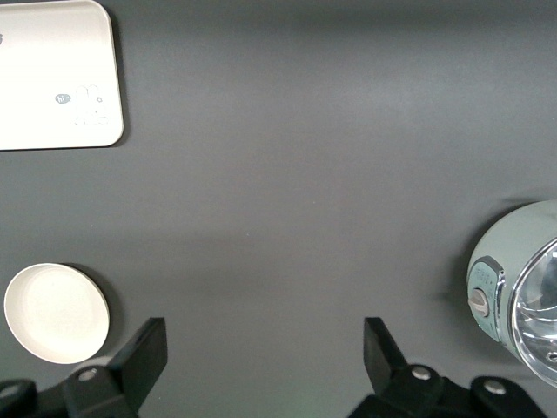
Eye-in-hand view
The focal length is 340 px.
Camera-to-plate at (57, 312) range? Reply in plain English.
In this image, the depth of the plate at (57, 312) is roughly 63.5 cm.
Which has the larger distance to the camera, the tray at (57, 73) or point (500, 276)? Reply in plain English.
Ranking the tray at (57, 73) and point (500, 276) by depth, the farther comes out as the tray at (57, 73).
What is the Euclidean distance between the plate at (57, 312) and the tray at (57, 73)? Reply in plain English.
The direct distance between the plate at (57, 312) and the tray at (57, 73) works out to 43.1 cm.
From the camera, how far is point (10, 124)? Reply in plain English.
The camera is separated from point (10, 124) by 57.0 cm.
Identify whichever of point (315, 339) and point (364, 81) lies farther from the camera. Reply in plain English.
As for point (315, 339) and point (364, 81), the farther away is point (315, 339).
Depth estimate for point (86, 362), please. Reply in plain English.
Along the camera's viewing axis, point (86, 362) is 65.9 cm out.
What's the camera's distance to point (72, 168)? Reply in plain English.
Point (72, 168) lies at roughly 58.0 cm from the camera.
